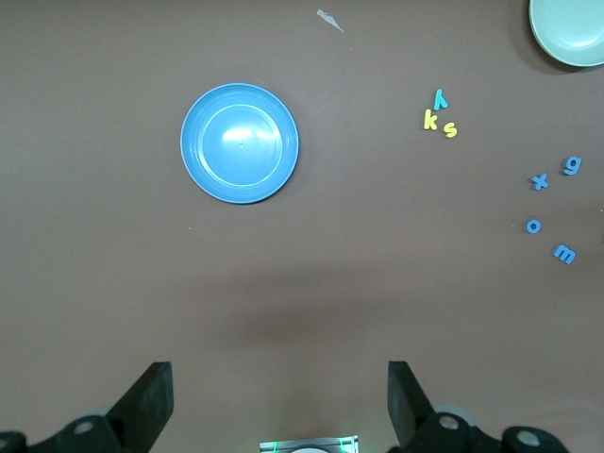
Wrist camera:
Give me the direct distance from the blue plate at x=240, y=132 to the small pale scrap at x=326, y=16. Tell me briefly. About 24.0 cm.
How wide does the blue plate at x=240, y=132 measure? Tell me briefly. About 19.5 cm across.
